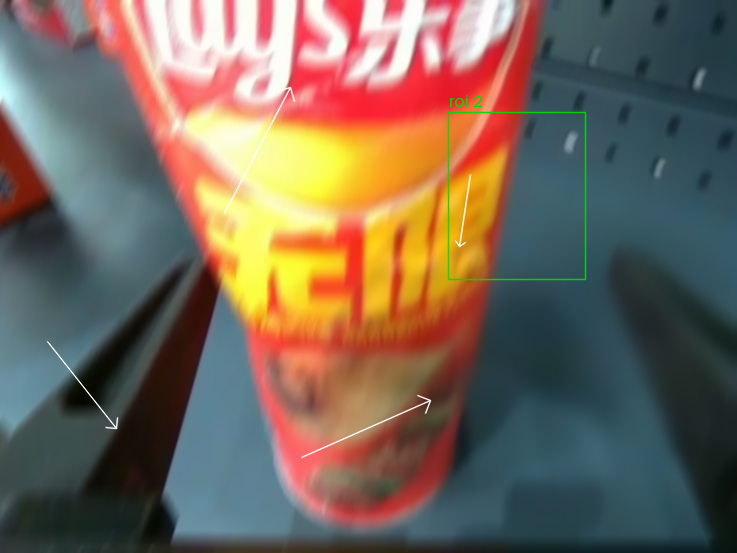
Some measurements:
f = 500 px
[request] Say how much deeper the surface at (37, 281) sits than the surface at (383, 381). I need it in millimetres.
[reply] 151 mm.
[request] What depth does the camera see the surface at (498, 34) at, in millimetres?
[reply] 65 mm.
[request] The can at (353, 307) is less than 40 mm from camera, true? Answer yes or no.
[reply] No.
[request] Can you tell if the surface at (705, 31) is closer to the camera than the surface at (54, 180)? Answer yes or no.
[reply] Yes.
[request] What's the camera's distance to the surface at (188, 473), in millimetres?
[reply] 184 mm.
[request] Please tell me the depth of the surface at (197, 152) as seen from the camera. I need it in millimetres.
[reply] 73 mm.
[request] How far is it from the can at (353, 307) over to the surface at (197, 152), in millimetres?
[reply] 37 mm.
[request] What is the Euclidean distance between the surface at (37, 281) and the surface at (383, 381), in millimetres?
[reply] 229 mm.
